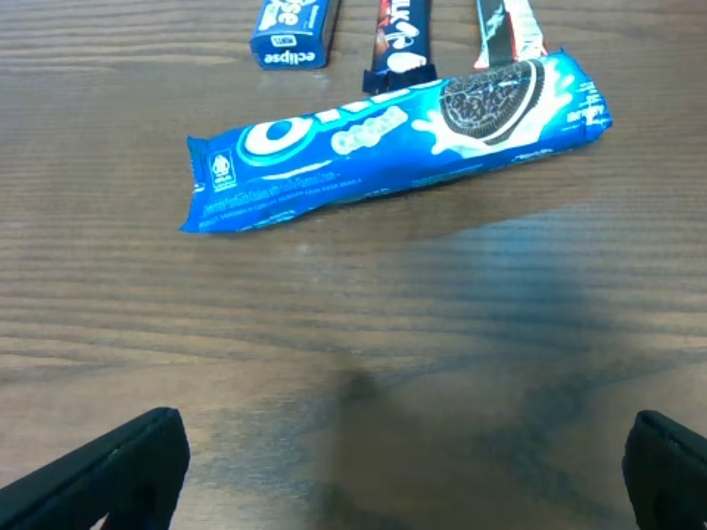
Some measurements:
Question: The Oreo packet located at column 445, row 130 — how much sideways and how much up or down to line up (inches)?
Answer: right 0.7 / up 1.4

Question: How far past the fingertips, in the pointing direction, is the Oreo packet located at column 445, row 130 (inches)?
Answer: 5.0

